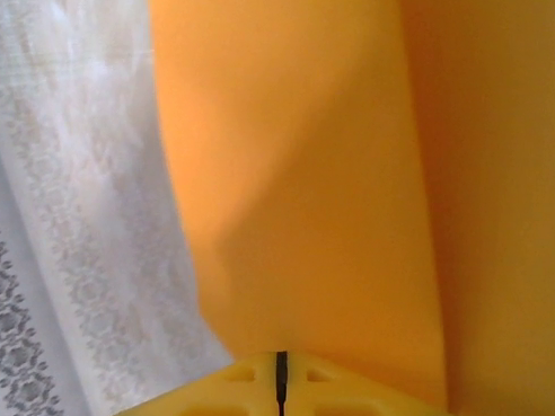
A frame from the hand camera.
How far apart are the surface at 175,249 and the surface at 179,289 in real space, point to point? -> About 2.0 centimetres apart.
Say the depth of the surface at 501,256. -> That's 7.0 centimetres.
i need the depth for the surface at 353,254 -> Close to 7.6 centimetres.
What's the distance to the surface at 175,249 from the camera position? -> That's 18.8 centimetres.
